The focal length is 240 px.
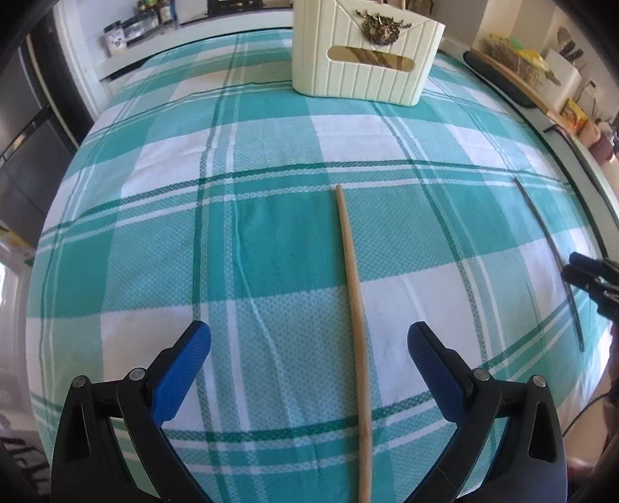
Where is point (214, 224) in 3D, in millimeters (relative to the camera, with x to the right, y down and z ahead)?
(-62, -21, 150)

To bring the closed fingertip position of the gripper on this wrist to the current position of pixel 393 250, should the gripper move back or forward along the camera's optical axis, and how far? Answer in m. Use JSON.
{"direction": "forward", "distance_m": 0.019}

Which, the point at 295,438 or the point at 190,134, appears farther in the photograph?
the point at 190,134

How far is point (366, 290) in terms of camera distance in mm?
138

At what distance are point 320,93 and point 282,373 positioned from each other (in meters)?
0.266

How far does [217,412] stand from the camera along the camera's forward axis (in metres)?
0.103

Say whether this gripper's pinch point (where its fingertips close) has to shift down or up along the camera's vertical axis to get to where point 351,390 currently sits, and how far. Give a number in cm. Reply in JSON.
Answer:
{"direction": "down", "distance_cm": 3.8}

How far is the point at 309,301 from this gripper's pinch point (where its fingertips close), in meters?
0.010

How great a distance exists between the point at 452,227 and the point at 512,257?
72 mm

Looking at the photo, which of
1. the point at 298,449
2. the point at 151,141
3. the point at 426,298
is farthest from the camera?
the point at 151,141

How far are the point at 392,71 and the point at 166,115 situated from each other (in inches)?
10.31

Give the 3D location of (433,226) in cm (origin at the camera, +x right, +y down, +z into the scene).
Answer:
(9.3, -2.2, 15.9)

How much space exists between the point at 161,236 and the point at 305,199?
0.105 meters

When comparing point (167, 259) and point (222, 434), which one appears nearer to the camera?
point (222, 434)

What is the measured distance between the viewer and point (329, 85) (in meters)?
0.212

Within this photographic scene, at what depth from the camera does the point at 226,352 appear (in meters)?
0.118

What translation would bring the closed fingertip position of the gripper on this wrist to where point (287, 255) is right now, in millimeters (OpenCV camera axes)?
(-12, -35, 14)

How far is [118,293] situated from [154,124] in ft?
0.656

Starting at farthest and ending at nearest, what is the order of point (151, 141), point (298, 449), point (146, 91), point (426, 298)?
1. point (146, 91)
2. point (151, 141)
3. point (426, 298)
4. point (298, 449)

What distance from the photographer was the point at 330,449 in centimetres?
9.7

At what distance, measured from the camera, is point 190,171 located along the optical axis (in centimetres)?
17.1

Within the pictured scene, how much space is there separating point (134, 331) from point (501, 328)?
9.94 inches

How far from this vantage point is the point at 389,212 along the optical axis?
16.3 cm

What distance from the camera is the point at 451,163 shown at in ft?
0.640

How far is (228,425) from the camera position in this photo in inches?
3.94

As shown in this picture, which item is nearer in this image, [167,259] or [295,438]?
[295,438]

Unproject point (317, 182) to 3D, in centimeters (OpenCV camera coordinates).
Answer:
(0.7, -5.4, 17.0)
